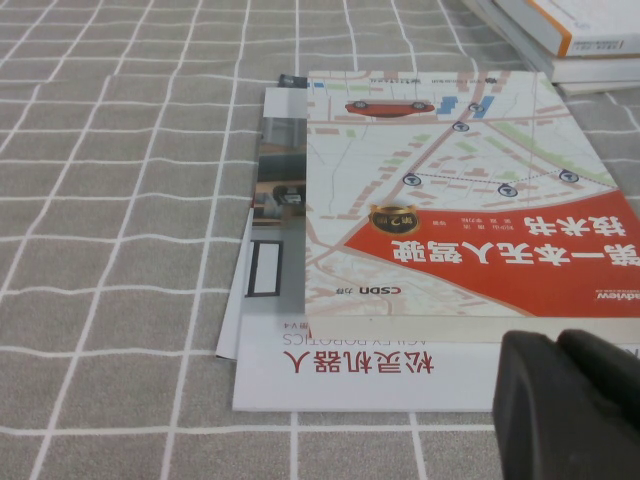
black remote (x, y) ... not in the image
line length the red map book near [470, 220] to the spot at [99, 38] ... 415 mm
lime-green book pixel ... not in frame
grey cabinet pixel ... not in view
